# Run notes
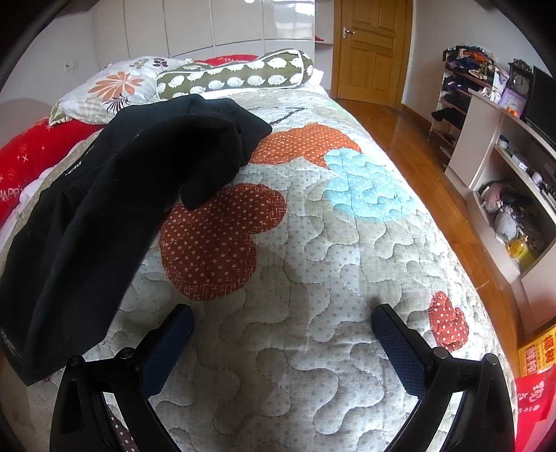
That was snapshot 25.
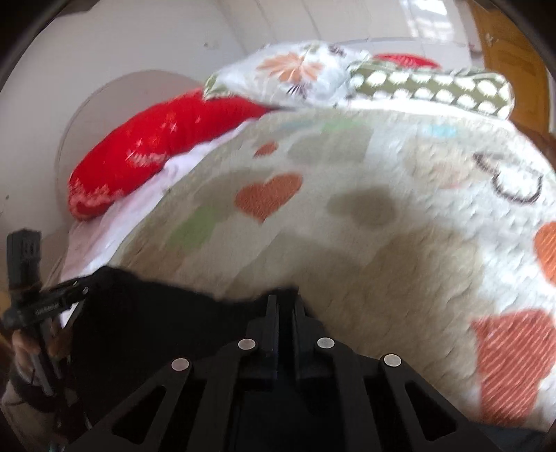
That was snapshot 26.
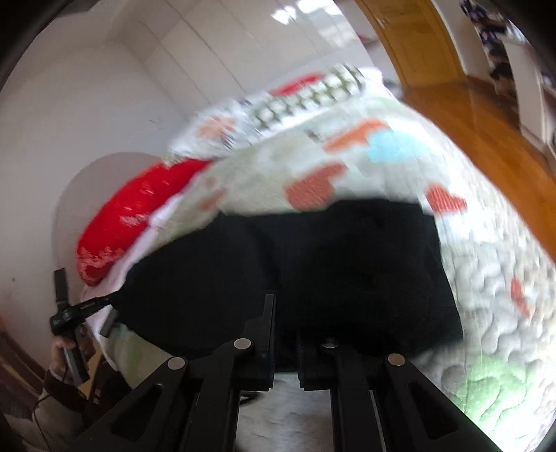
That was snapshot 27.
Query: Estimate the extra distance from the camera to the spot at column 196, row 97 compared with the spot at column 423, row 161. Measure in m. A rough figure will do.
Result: 1.66 m
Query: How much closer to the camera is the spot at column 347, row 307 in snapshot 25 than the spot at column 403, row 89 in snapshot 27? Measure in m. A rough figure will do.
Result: 1.53 m
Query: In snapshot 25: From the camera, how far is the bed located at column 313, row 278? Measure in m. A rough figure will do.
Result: 0.11 m
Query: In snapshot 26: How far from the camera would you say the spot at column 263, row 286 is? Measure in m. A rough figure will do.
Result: 0.17 m
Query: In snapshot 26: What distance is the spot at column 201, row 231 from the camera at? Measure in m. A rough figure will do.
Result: 0.26 m
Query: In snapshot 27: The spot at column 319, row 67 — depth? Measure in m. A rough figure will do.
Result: 1.44 m
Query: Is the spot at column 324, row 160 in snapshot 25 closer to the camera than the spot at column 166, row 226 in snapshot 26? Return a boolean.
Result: true
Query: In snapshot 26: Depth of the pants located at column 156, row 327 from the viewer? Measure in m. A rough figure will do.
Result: 0.15 m
